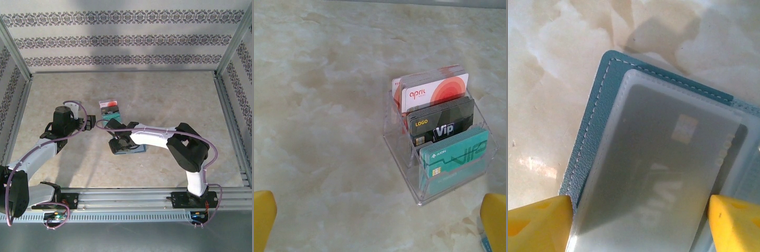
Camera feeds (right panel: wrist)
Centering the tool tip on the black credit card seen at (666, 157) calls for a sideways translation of 1 cm to the right.
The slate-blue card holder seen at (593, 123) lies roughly 4 cm from the fingertips.
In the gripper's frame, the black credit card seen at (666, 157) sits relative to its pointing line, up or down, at 2 cm up.
